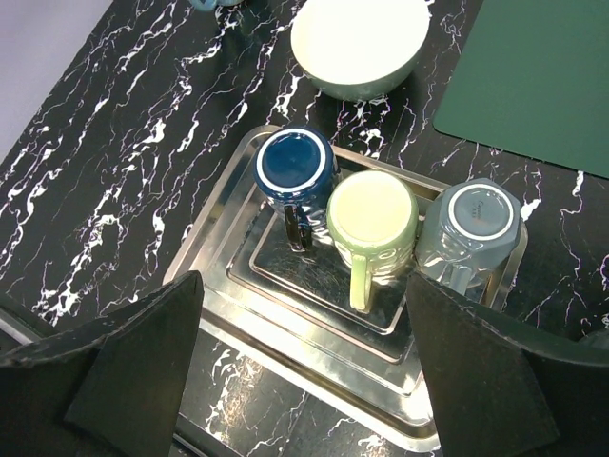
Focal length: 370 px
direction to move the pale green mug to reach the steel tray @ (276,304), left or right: left
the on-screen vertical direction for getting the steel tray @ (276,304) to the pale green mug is up
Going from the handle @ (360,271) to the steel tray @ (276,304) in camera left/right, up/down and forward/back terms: 8.2 cm to the left, 4.4 cm down and 7.9 cm forward.
